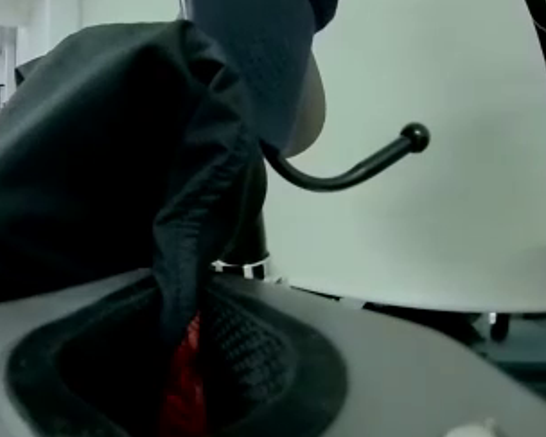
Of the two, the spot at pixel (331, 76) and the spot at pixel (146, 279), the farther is the spot at pixel (331, 76).
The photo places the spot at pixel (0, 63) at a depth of 3116 mm.
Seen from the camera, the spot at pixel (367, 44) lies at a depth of 417 mm.
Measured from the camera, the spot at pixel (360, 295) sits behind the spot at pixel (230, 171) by 458 mm.
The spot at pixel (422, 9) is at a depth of 352 mm.
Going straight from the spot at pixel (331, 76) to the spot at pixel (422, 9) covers 195 mm.
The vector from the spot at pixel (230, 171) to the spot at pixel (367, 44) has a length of 460 mm.
